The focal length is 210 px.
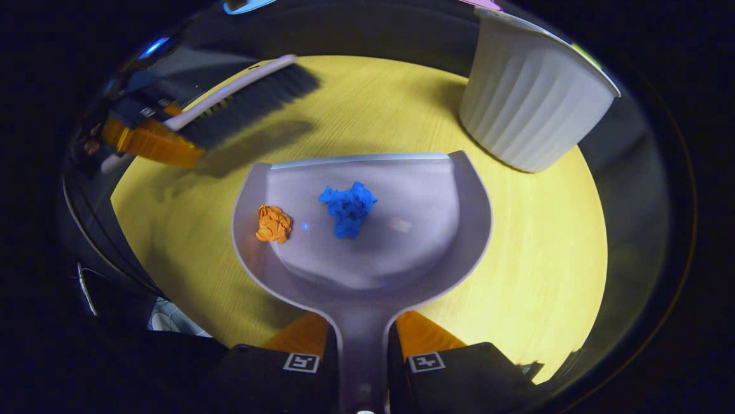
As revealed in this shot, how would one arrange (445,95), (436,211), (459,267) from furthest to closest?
(445,95) > (436,211) > (459,267)

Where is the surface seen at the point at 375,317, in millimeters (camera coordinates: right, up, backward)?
(5, -74, -105)

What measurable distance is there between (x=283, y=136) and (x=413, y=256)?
229 mm

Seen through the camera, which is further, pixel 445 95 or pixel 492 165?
pixel 445 95

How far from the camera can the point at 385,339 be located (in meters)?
0.086

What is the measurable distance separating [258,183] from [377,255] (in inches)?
4.92

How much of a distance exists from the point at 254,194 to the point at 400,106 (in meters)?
0.244

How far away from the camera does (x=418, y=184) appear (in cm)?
17.1

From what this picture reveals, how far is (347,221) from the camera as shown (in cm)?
16.1

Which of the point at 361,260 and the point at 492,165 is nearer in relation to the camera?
the point at 361,260

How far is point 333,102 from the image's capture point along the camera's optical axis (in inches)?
10.85

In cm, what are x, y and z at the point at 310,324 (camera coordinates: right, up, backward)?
(-3.4, -7.9, -10.0)

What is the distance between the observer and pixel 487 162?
0.213 m

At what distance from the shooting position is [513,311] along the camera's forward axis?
0.131 m

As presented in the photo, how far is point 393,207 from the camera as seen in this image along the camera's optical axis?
167 millimetres

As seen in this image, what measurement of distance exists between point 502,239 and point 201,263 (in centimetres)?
31.6

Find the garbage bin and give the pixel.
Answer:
[529, 108]

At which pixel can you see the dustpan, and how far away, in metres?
[361,261], 0.152 metres

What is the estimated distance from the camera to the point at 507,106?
5.72 inches
